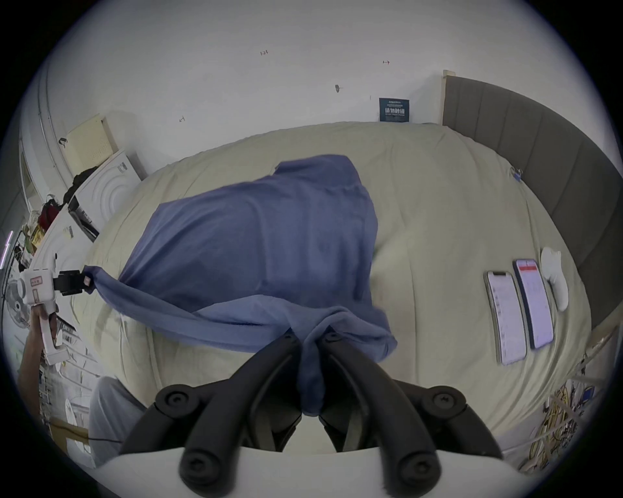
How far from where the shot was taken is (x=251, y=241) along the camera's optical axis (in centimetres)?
29.0

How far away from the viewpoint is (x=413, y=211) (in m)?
0.296

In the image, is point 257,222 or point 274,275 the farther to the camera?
point 257,222

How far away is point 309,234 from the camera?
0.919 feet

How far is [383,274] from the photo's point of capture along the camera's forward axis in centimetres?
23.7

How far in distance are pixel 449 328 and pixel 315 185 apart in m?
0.327

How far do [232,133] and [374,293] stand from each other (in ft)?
3.880

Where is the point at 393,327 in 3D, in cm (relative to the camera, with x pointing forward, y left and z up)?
(19.3, -9.7, -9.3)

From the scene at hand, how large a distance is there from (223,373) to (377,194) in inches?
15.51

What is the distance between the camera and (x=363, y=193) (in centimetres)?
32.3

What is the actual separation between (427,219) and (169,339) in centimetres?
47.8

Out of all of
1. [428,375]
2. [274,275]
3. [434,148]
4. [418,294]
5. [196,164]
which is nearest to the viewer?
[428,375]

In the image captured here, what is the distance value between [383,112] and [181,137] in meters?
1.294

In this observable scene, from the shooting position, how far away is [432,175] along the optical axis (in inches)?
13.97

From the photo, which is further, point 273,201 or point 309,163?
point 309,163

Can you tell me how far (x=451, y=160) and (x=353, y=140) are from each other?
0.324 meters

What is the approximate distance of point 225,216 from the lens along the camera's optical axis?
33.9cm

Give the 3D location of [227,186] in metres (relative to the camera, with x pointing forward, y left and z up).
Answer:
(0.402, 0.203, 0.152)

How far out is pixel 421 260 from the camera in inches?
9.36

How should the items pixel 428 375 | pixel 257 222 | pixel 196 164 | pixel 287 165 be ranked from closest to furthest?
1. pixel 428 375
2. pixel 257 222
3. pixel 287 165
4. pixel 196 164

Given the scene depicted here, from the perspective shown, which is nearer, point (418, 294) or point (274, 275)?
point (418, 294)

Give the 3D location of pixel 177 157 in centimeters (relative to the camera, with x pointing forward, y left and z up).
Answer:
(101.4, 99.2, 67.9)

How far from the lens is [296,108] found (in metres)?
0.808
